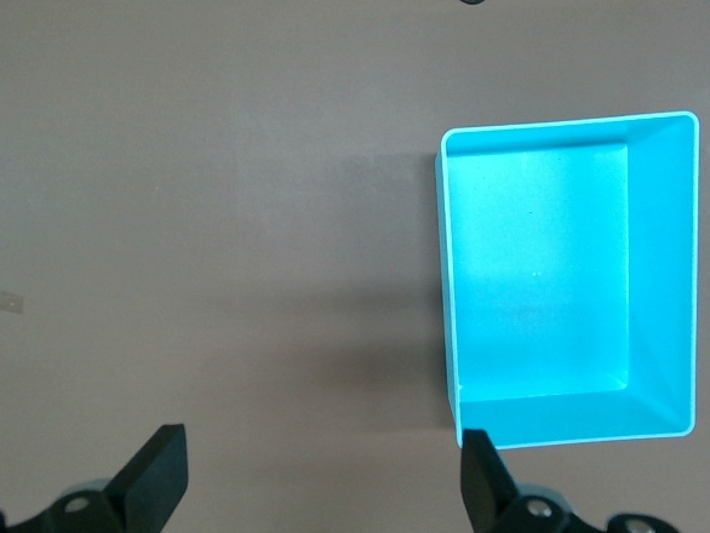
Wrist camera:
camera range to pixel [385, 73] (mm) = 528
depth to pixel [699, 55] (mm) = 520
depth to pixel [232, 98] (mm) = 533
Euclidean distance pixel [560, 316] to pixel [232, 98] (mm) = 459
sensor-to-pixel [560, 316] distance (mm) = 555
pixel [639, 74] depth (from camera) (mm) = 524
lens-to-pixel [511, 40] distance (mm) = 522
estimated depth of pixel [344, 297] (mm) = 556
